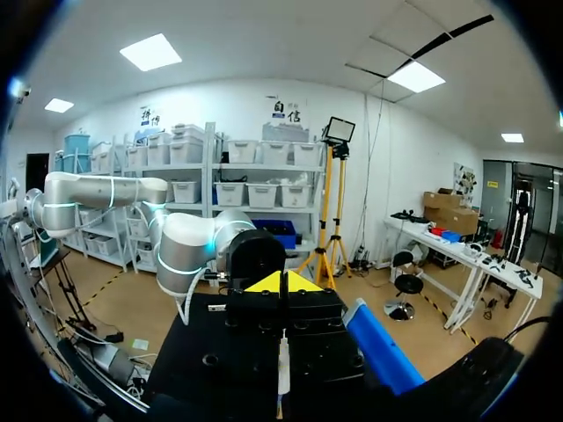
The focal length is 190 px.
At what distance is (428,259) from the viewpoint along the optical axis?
96.55 inches

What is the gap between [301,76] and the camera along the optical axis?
2044 mm

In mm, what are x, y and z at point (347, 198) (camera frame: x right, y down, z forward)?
(852, -98, 2436)

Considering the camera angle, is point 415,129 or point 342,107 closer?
point 342,107

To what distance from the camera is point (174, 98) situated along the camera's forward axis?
1971mm

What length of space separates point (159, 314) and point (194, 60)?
9.009ft

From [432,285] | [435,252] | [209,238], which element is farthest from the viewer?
[435,252]

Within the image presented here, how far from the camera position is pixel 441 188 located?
8.562 feet

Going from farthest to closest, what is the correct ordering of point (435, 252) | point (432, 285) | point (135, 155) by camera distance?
1. point (435, 252)
2. point (432, 285)
3. point (135, 155)

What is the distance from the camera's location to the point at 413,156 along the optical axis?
2.492m

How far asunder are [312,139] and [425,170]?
7.073 feet

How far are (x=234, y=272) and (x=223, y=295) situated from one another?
25.39 inches

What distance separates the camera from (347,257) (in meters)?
2.572

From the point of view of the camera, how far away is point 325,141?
63.85 inches

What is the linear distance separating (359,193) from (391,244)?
1054 mm

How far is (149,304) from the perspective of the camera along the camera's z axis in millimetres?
1322

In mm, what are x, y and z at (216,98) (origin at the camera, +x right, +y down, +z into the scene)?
(-913, -1432, 2059)

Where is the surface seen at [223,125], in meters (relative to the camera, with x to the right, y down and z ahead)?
(-0.786, -1.025, 2.130)

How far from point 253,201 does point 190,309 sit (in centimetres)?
124.4

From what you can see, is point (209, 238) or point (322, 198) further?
point (322, 198)

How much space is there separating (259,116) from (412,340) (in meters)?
2.984

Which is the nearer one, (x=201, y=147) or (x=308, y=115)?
(x=201, y=147)

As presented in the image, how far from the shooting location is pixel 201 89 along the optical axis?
2.007 meters
